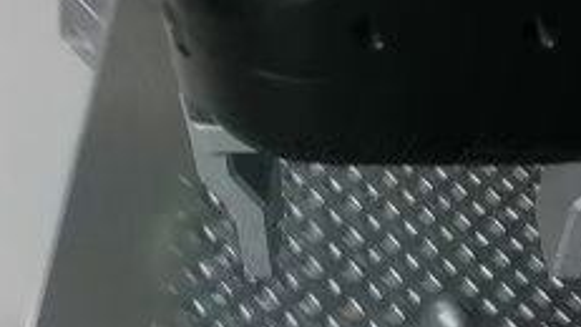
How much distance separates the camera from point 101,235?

34.3 cm from the camera.

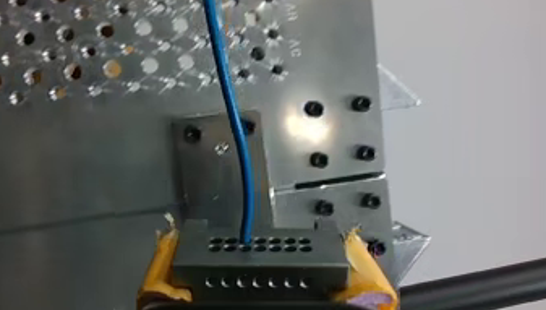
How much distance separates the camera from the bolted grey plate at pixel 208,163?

27.2 cm from the camera.

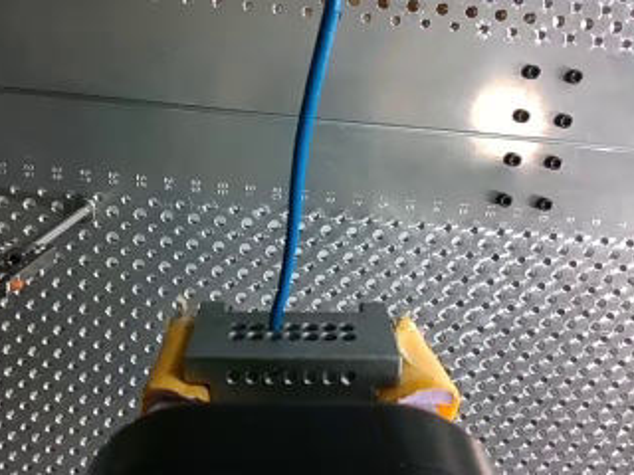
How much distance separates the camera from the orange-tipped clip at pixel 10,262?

31.5 cm from the camera.

